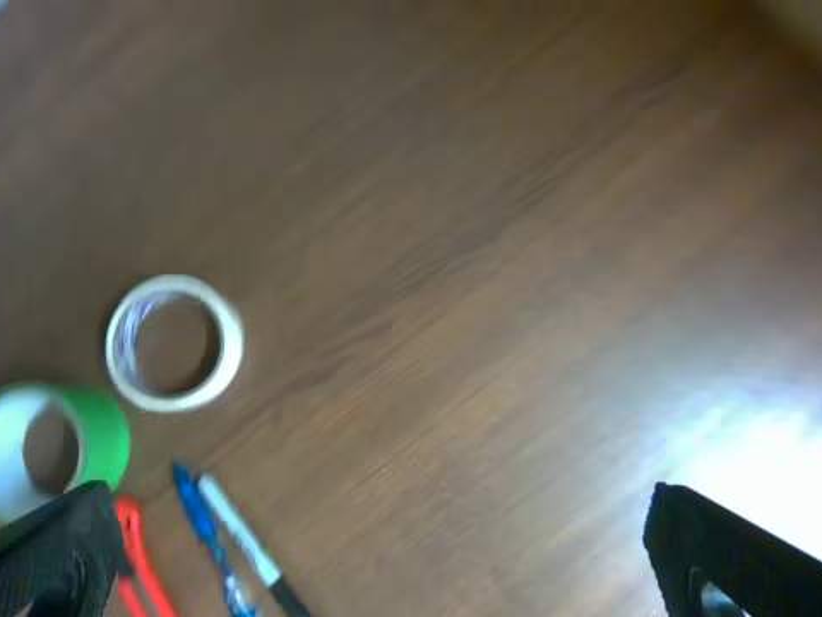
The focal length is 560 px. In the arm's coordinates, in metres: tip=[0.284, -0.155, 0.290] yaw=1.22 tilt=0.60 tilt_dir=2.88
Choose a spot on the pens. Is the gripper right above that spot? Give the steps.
Pens: at (208, 540)
Where the gripper would land: (413, 427)
Gap right in the picture: about -0.143 m
Gap up in the picture: about -0.079 m
Picture right, in the arm's axes = (cos(yaw), sin(yaw)) = (cos(1.22), sin(1.22)) = (0.344, 0.939)
Picture up, in the arm's axes = (-sin(yaw), cos(yaw)) = (-0.939, 0.344)
Move = gap right * picture right + gap up * picture up = -0.143 * (0.344, 0.939) + (-0.079) * (-0.939, 0.344) = (0.025, -0.161) m
New position = tip + move = (0.284, -0.155) + (0.025, -0.161) = (0.309, -0.316) m
Distance to move = sqrt(0.025^2 + (-0.161)^2) = 0.163 m
Lined up (within 0.02 m)? 0.163 >= 0.02, so no
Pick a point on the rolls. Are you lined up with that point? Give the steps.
Rolls: at (41, 449)
Where the gripper would land: (413, 427)
Gap right in the picture: about -0.273 m
Gap up in the picture: about -0.020 m
Picture right, in the arm's axes = (cos(yaw), sin(yaw)) = (cos(1.22), sin(1.22)) = (0.344, 0.939)
Picture up, in the arm's axes = (-sin(yaw), cos(yaw)) = (-0.939, 0.344)
Move = gap right * picture right + gap up * picture up = -0.273 * (0.344, 0.939) + (-0.020) * (-0.939, 0.344) = (-0.075, -0.263) m
New position = tip + move = (0.284, -0.155) + (-0.075, -0.263) = (0.209, -0.418) m
Distance to move = sqrt((-0.075)^2 + (-0.263)^2) = 0.273 m
Lined up (within 0.02 m)? 0.273 >= 0.02, so no
